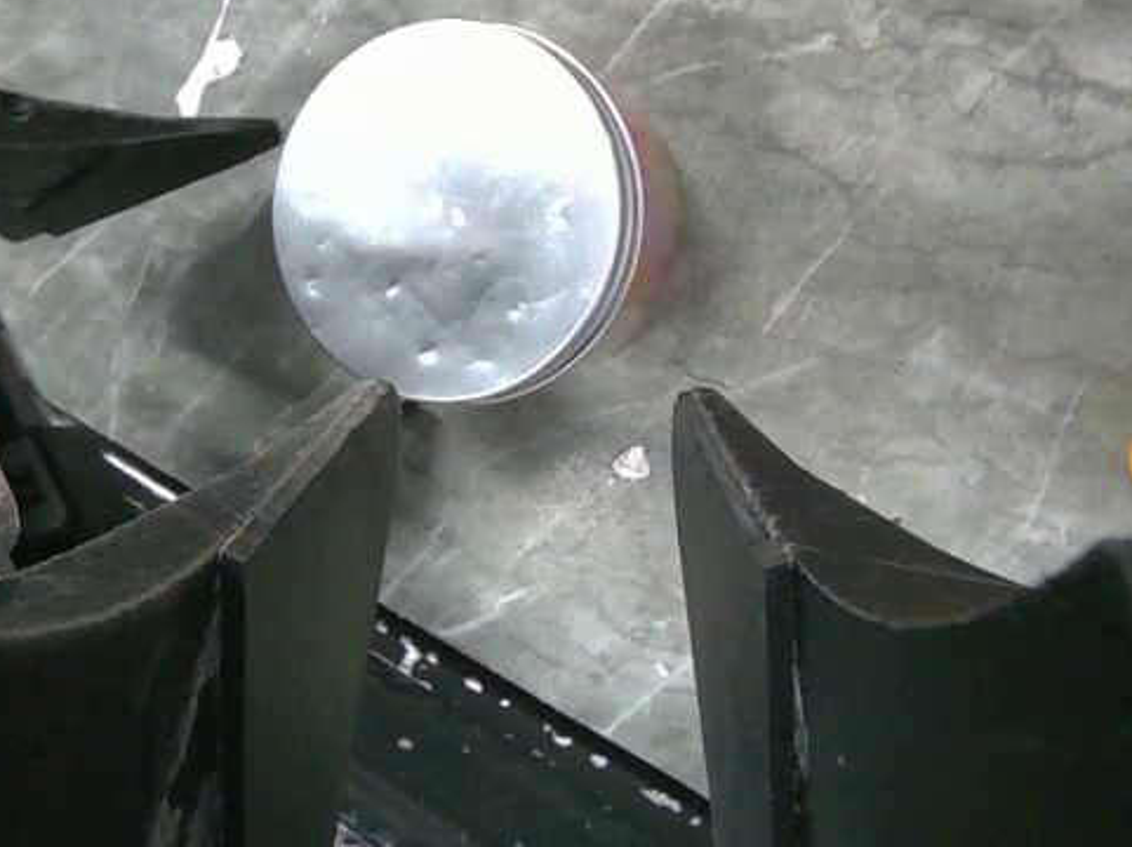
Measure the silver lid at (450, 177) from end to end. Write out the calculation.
True size ≈ 8.0 cm
Opposite edges: (450, 22), (450, 401)
Size in pixels = 401 - 22 = 379 px
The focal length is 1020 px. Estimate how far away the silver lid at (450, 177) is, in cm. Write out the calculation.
Depth = focal length * true size / size in pixels = 1020 * 8.0 / 379 = 21.5 cm
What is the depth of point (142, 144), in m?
0.25
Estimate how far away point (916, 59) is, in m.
0.25
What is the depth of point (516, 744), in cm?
28.3
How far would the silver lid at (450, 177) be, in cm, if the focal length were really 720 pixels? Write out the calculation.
Depth = focal length * true size / size in pixels = 720 * 8.0 / 379 = 15.2 cm
